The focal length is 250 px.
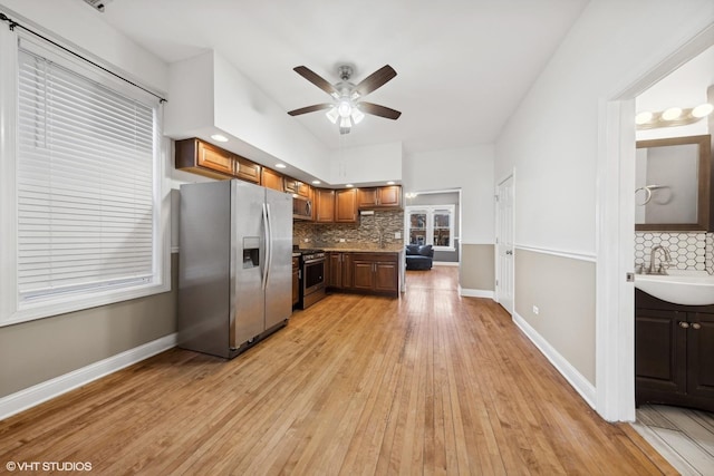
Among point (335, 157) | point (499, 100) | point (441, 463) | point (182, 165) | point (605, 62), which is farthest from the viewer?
point (335, 157)

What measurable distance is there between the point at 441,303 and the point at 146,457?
389 centimetres

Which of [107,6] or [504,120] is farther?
[504,120]

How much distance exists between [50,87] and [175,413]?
99.9 inches

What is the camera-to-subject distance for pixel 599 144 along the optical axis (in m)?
1.65

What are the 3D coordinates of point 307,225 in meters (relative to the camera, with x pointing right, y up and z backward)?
(-1.03, 0.26, -5.15)

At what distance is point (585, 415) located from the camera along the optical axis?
1.61 meters

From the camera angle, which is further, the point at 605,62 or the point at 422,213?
the point at 422,213

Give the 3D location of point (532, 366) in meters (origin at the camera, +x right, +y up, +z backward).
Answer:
(1.57, -1.15, -2.21)

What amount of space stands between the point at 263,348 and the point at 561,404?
2544 mm

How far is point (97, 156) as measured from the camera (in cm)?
210

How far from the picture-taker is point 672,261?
1862mm

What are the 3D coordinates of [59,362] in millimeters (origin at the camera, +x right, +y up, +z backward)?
(-2199, -924, -1827)

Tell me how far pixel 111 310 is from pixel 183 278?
0.58 meters

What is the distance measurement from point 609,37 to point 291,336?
144 inches

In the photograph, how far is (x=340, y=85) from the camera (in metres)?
2.38

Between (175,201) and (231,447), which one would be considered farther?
(175,201)

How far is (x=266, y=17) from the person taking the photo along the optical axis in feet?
6.37

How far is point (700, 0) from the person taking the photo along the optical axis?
1.07m

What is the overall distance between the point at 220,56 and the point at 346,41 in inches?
48.2

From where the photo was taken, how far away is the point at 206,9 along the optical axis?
1.88 metres

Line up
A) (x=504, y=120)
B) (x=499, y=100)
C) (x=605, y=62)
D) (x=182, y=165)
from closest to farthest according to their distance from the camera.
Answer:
(x=605, y=62)
(x=182, y=165)
(x=499, y=100)
(x=504, y=120)

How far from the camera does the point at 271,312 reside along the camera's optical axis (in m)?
2.84
